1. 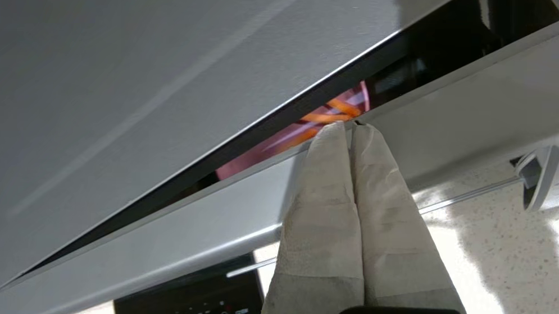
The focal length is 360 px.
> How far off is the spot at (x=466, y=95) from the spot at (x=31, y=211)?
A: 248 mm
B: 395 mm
A
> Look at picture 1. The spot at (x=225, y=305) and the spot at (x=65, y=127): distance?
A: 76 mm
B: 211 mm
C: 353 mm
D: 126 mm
C
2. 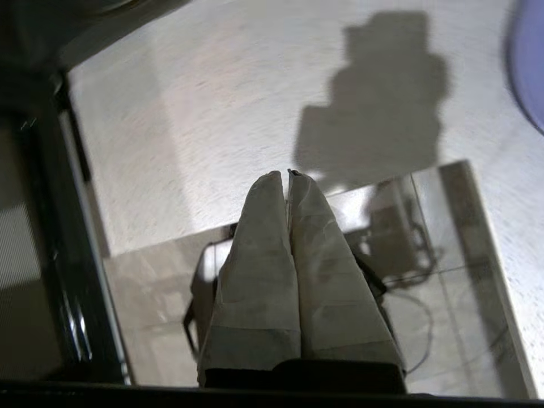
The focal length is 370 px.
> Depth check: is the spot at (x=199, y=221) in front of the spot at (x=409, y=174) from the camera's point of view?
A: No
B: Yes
A
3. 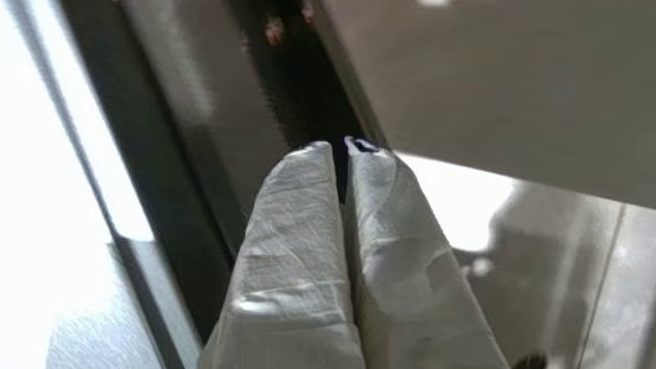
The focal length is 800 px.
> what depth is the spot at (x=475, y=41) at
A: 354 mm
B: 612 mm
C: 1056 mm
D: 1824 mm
A
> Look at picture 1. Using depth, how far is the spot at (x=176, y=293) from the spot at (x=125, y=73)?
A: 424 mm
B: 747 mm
A
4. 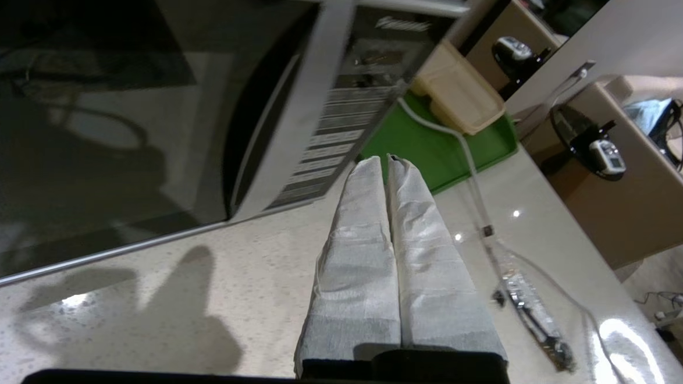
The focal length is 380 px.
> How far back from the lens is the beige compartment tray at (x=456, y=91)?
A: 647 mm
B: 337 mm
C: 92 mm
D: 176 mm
A
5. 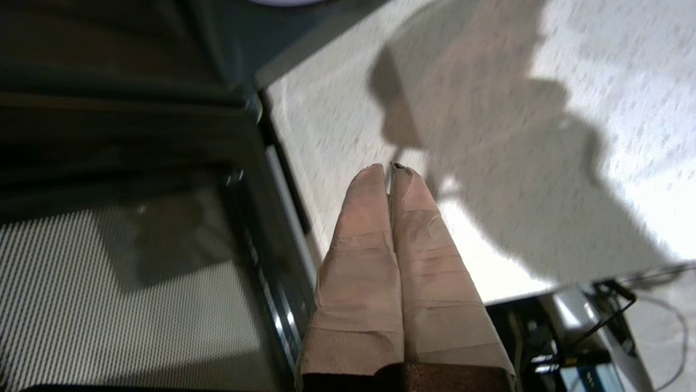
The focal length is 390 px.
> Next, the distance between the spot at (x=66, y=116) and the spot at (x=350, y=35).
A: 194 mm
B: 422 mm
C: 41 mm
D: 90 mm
A
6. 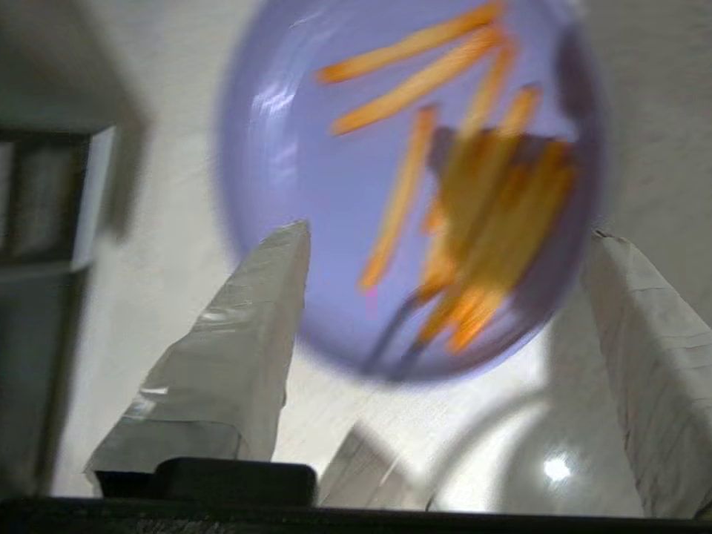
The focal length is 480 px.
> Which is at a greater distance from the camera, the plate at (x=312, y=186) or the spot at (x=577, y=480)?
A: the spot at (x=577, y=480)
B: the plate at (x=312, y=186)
B
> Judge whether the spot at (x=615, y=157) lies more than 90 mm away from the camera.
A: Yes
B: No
A
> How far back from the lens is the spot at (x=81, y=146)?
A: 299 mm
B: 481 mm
A
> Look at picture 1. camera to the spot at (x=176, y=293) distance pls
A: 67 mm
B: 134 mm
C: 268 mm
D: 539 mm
D
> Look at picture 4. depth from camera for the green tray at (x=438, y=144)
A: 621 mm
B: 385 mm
A
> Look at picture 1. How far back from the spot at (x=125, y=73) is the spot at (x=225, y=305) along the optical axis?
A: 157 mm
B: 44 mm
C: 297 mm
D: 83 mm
C
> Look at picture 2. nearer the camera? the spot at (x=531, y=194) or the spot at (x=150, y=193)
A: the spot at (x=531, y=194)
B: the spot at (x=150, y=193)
A
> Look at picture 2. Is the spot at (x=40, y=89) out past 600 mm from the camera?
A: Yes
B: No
B
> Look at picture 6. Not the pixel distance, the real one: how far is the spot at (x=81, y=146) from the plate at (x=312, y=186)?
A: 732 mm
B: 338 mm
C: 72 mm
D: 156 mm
D
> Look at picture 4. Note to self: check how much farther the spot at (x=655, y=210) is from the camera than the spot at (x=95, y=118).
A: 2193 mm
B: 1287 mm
B
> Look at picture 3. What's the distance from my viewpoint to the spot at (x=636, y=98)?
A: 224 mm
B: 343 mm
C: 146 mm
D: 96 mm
B
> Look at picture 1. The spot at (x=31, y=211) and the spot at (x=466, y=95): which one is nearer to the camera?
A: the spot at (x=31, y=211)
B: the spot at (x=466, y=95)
B
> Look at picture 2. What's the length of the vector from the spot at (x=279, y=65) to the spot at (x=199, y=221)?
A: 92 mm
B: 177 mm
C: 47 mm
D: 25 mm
B
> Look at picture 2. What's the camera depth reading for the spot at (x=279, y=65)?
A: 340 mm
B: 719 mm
A
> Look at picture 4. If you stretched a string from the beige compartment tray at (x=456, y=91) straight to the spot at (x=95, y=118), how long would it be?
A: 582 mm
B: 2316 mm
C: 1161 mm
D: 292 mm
A
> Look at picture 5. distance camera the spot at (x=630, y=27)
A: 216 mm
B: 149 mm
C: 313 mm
A
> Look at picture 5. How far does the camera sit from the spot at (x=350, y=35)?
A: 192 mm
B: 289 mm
B
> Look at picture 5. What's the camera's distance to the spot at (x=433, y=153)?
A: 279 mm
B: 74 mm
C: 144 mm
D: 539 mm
A
